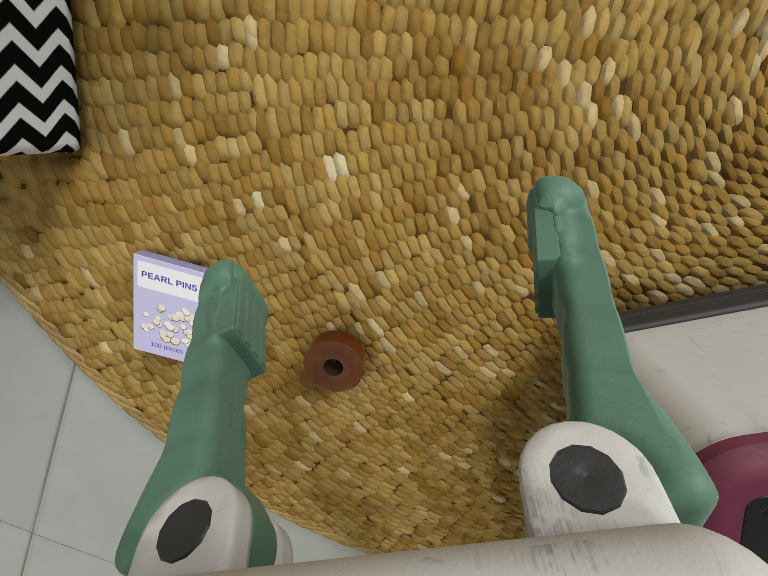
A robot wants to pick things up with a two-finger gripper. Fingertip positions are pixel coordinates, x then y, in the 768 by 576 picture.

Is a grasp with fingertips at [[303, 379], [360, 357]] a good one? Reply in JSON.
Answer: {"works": false, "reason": "finger_hits_object"}

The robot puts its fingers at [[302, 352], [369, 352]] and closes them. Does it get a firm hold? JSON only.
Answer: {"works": true}

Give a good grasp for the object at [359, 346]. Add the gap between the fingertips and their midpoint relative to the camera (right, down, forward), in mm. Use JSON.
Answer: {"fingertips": [[303, 347], [368, 366]], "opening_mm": 90, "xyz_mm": [-64, 92, 487]}

